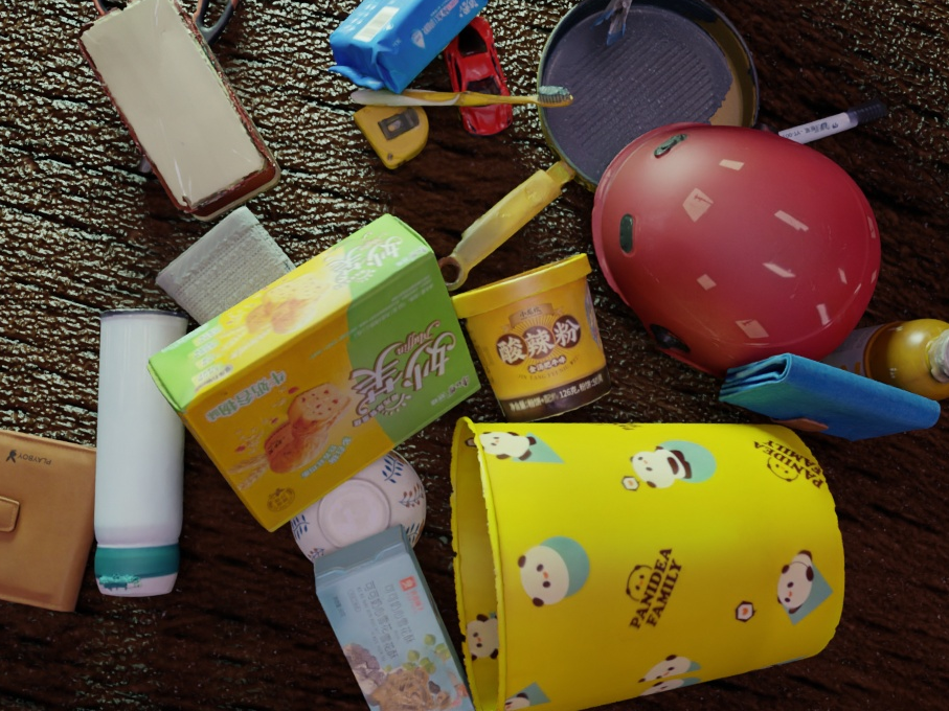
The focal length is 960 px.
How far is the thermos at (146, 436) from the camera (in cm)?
76.6
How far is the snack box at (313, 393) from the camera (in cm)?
72.8
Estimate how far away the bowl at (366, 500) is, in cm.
78.5
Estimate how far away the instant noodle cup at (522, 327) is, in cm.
79.0
